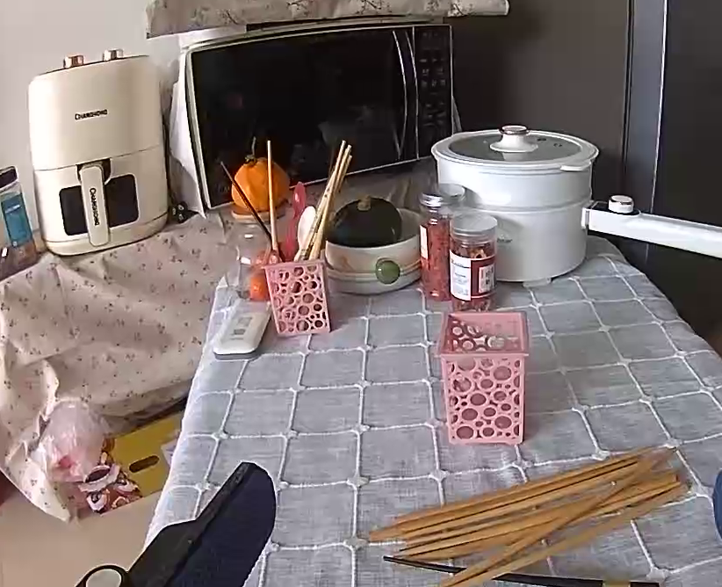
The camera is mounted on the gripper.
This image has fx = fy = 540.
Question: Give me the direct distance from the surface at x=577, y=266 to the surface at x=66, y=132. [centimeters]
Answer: Approx. 80.2 centimeters.

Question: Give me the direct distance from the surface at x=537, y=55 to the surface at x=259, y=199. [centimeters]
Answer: Approx. 59.7 centimeters.

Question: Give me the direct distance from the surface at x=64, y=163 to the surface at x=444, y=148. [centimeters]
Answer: Approx. 57.8 centimeters.

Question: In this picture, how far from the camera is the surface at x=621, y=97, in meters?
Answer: Approx. 0.774 meters.

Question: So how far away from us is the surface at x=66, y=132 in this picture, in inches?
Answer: Approx. 27.9 inches.

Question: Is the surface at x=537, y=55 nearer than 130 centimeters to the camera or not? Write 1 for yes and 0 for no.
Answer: 1

